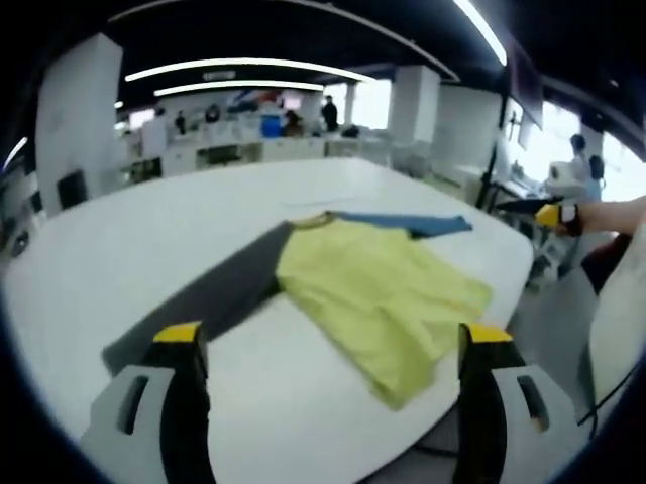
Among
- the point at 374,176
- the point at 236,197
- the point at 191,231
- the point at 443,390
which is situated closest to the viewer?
the point at 443,390

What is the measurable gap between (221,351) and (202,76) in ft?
23.068

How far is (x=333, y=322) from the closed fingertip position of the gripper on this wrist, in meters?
0.154

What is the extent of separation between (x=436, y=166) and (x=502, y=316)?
5.529m

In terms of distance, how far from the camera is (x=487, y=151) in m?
3.640

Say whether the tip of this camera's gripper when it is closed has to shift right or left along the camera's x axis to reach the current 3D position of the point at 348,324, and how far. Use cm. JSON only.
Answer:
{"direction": "right", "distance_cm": 2.6}

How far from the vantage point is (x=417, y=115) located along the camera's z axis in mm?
3600

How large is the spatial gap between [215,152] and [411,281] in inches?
129.19

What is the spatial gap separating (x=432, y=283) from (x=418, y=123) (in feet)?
14.502

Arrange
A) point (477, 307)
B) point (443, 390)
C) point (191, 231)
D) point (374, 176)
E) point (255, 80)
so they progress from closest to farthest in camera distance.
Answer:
point (443, 390)
point (477, 307)
point (191, 231)
point (374, 176)
point (255, 80)

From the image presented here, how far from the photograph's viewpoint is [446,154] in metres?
4.534

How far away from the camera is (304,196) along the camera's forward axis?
26.25 inches

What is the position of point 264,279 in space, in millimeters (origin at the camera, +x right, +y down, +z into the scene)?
(-106, 70, 328)

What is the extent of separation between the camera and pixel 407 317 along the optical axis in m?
0.255

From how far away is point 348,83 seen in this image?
6.268 m

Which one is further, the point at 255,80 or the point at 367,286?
the point at 255,80

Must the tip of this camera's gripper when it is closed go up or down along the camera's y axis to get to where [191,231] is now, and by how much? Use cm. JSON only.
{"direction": "up", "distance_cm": 6.2}

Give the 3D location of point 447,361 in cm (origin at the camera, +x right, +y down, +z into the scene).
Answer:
(15.5, 16.6, 21.8)

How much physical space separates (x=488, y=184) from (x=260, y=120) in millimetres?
2327

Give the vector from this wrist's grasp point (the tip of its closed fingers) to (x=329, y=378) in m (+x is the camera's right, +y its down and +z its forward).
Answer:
(0.001, 0.109, 0.078)

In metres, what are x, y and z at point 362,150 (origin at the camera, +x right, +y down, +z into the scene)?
(0.364, -0.980, 2.310)

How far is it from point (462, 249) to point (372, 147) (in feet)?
7.203

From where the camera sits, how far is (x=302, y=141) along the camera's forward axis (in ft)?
7.809

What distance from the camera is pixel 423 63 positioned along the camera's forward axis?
10.105 feet

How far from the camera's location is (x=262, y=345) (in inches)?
9.08

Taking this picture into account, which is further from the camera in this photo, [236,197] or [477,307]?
[236,197]
